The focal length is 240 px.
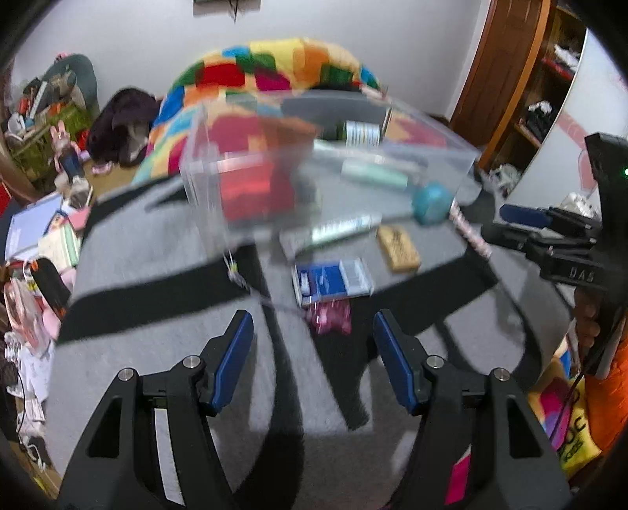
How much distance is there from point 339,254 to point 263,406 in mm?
119

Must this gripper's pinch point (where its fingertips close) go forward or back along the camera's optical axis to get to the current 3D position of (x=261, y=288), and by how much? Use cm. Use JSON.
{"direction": "forward", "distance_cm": 2.5}

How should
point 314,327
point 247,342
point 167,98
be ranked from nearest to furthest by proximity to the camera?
point 247,342 → point 314,327 → point 167,98

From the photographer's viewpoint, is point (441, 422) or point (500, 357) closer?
point (441, 422)

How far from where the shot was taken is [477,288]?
169 mm

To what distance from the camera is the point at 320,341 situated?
13.5 cm

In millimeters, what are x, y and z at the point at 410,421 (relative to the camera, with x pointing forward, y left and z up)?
(103, -54, -94)

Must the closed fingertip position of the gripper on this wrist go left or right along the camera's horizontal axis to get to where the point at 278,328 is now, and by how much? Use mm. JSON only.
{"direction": "left", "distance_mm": 21}

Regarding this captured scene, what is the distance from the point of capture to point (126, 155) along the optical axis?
619 mm

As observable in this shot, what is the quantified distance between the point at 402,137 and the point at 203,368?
1.088 ft

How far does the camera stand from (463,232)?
20.1 cm

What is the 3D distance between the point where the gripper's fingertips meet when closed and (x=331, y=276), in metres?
0.035

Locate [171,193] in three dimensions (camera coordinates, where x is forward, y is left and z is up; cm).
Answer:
(20.1, 13.9, 5.9)

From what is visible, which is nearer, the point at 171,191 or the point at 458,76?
the point at 171,191

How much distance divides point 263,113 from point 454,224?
24.4 centimetres

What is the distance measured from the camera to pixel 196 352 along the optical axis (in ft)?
0.397

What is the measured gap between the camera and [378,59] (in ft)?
4.589

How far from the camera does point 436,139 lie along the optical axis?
0.760ft

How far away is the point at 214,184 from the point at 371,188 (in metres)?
0.113

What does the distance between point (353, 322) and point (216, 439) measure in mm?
108

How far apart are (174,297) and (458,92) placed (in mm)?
2697

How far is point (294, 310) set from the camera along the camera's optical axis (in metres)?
0.147

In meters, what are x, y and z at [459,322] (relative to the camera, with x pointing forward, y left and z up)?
(0.147, -0.105, -0.050)

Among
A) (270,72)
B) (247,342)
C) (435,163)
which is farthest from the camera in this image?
(270,72)

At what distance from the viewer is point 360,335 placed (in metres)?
0.139

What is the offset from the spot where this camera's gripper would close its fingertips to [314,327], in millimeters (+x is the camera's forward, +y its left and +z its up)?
(9, 0, -10)

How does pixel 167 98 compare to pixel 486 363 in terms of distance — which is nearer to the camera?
pixel 486 363
